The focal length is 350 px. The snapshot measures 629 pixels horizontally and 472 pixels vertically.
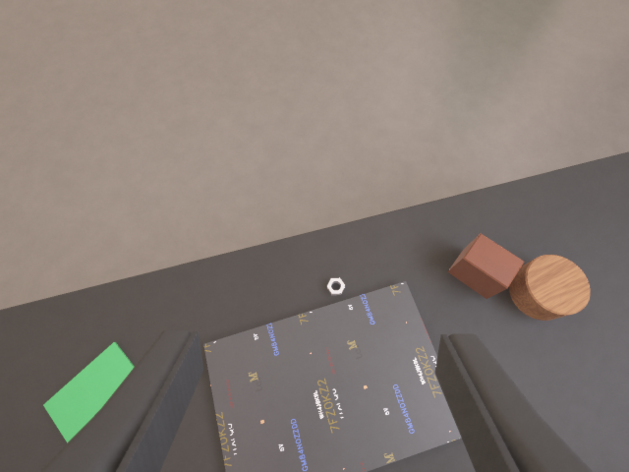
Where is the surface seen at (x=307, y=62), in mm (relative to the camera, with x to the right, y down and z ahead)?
(-31, -731, 1472)

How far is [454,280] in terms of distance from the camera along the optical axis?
1.204ft

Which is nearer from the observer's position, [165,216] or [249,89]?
[165,216]

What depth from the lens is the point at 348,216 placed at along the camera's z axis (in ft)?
3.914

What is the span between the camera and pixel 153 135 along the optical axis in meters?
1.352

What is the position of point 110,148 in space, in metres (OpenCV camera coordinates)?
(-0.778, -0.332, 1.333)

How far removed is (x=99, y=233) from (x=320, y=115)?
905 mm

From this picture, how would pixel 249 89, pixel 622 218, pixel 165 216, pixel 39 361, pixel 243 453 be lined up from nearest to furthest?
pixel 243 453
pixel 39 361
pixel 622 218
pixel 165 216
pixel 249 89

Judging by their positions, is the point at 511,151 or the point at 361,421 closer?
the point at 361,421

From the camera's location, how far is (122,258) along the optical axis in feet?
3.810

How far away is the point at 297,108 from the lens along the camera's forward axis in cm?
137.9

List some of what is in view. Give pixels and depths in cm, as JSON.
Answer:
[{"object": "tile", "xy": [88, 391], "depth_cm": 33.4}, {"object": "block", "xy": [486, 266], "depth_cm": 32.4}, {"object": "nut", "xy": [335, 281], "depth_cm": 36.5}, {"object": "cylinder", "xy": [549, 288], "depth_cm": 32.6}, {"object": "book", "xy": [330, 388], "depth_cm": 32.2}]

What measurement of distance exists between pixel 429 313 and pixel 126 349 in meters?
0.309

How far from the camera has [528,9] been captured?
1.552 m

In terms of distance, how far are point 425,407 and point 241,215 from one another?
986mm

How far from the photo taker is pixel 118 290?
37.5 centimetres

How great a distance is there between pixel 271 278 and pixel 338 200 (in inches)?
34.30

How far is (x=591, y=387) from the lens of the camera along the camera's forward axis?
0.325m
